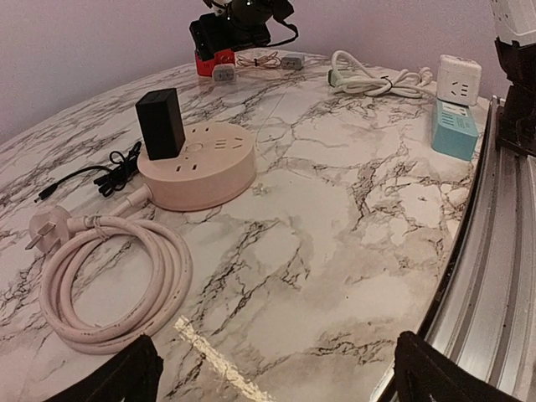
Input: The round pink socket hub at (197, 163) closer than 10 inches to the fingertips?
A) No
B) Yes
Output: B
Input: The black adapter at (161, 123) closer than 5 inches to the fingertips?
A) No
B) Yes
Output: A
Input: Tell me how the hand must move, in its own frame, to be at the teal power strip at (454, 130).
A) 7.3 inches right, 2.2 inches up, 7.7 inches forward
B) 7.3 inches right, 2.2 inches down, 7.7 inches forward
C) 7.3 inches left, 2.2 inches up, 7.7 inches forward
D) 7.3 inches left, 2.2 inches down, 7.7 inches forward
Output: A
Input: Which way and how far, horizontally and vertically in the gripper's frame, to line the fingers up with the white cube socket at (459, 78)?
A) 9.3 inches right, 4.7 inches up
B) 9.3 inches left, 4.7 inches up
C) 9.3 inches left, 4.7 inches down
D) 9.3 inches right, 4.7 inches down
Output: A
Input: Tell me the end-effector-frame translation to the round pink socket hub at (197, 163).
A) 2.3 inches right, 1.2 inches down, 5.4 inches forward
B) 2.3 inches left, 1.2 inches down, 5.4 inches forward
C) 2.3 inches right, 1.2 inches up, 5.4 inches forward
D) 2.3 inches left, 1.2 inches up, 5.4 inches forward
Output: D
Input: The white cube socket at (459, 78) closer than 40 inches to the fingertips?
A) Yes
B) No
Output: A
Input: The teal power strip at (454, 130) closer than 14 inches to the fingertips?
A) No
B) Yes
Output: B
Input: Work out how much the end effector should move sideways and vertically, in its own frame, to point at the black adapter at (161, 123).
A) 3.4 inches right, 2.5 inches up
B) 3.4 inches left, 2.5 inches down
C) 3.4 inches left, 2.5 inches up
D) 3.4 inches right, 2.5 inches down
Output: C
